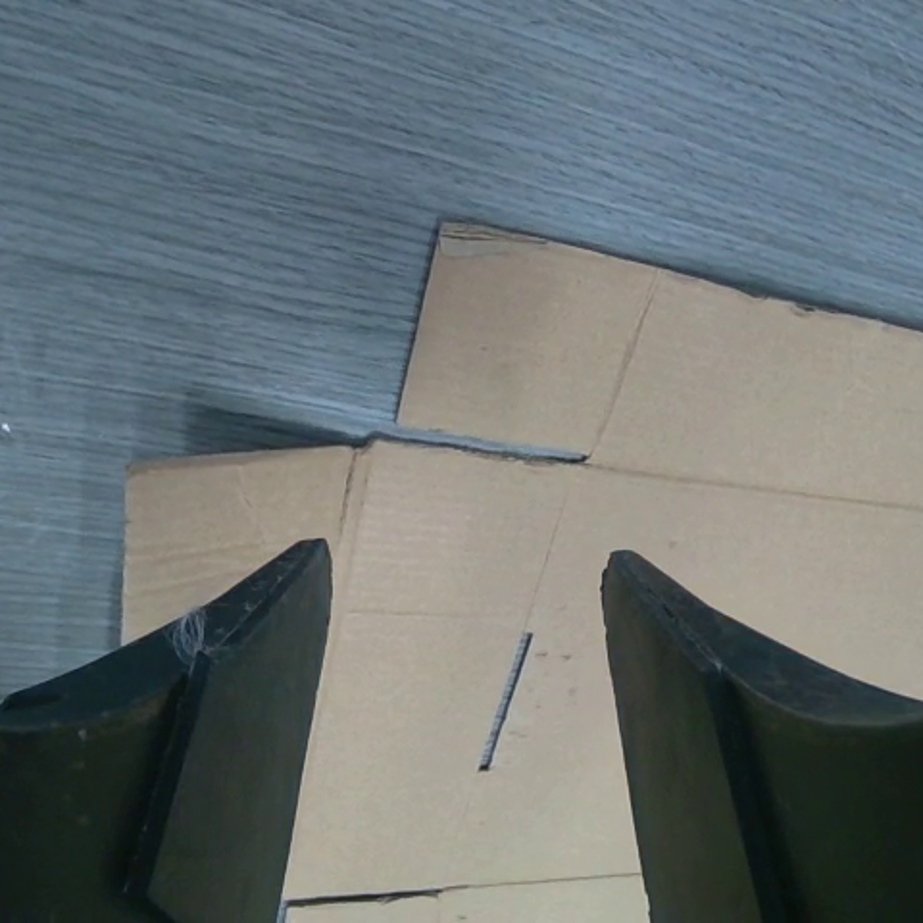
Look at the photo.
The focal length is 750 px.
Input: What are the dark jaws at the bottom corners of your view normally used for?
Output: They are used for gripping and holding objects.
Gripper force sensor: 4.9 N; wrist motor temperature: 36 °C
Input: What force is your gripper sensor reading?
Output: 4.9 N
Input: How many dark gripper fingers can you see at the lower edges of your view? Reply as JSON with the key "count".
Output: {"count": 2}
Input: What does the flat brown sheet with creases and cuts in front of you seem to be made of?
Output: It seems to be made of corrugated cardboard.
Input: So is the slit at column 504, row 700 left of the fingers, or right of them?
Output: right
